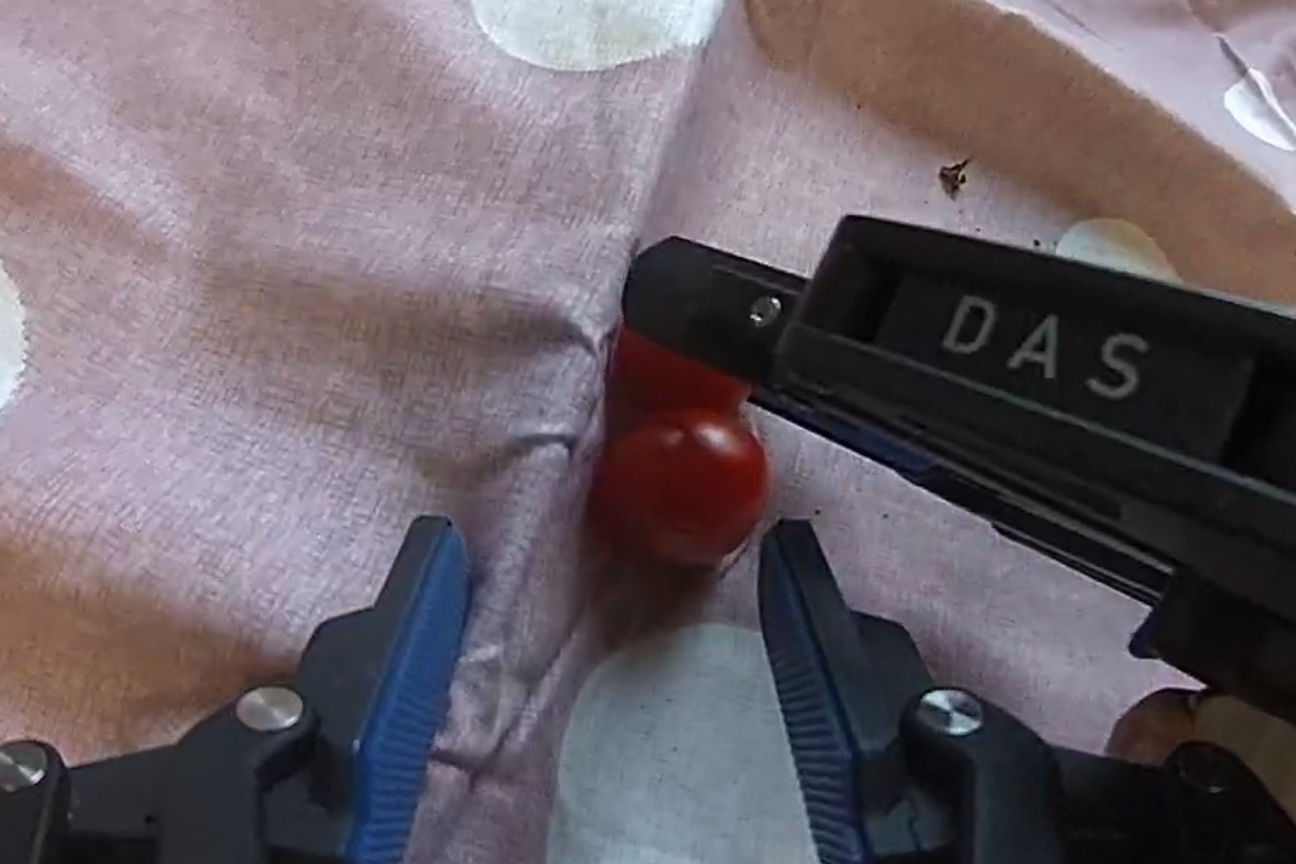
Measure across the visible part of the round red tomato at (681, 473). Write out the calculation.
Actual span ≈ 2.6 cm
Edges: (667, 561), (692, 410)
Span in pixels = √((692 - 667)² + (561 - 410)²) = 153 px
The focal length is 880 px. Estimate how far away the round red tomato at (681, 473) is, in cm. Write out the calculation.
Distance = focal length × actual span / span in pixels = 880 × 2.6 / 153 = 15.0 cm
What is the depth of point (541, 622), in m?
0.130
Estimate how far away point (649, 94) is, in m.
0.175
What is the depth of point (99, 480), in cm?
11.9
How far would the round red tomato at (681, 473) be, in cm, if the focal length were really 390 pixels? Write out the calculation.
Distance = focal length × actual span / span in pixels = 390 × 2.6 / 153 = 6.6 cm
